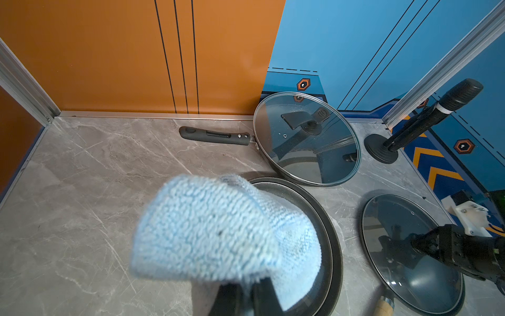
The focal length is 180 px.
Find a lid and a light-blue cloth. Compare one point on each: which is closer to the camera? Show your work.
Lid: pixel (306, 136), depth: about 47.7 cm
Light-blue cloth: pixel (218, 231), depth: about 7.0 cm
Comparison: 7.0 < 47.7
Answer: light-blue cloth
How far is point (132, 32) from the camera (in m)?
0.39
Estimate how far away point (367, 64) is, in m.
0.55
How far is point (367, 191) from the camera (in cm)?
52.8
